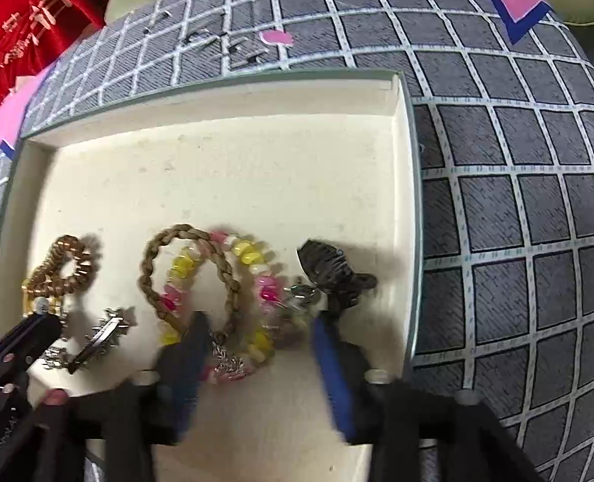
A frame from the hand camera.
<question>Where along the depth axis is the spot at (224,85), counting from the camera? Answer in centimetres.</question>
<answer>~13.4cm</answer>
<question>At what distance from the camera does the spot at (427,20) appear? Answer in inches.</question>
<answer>~6.1in</answer>
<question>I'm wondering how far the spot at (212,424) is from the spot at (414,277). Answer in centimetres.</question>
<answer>~12.0cm</answer>
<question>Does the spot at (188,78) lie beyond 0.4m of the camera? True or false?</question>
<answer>False</answer>
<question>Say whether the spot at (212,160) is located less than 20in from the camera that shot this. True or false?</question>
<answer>True</answer>
